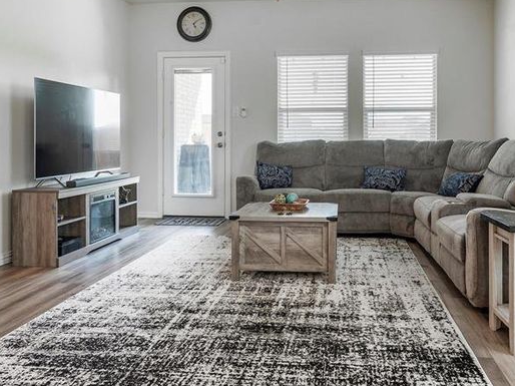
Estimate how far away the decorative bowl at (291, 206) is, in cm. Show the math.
Edges: (269, 205), (309, 202)
Physical size ~ 29.6 cm
Apparent size = sqrt((309 - 269)**2 + (205 - 202)**2) = 40 px
Focal length ~ 510 px
Distance = focal length * physical size / apparent size = 510 * 29.6 / 40 = 377.4 cm
